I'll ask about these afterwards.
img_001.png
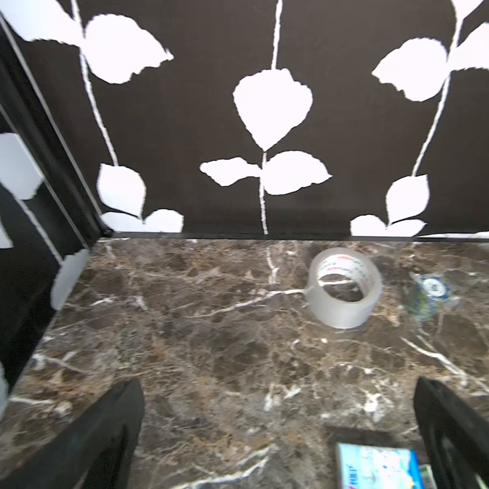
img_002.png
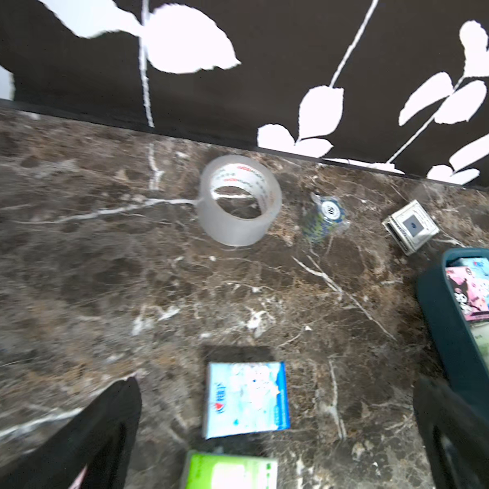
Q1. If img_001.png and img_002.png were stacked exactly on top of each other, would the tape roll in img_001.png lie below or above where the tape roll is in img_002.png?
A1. below

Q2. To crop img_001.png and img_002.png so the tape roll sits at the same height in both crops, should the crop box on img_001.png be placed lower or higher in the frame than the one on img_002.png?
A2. lower

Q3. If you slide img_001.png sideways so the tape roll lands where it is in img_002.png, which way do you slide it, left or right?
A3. left

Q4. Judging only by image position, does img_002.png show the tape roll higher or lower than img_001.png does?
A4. higher

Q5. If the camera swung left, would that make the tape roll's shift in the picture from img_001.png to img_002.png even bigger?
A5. no

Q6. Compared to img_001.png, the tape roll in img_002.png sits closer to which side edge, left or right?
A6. left

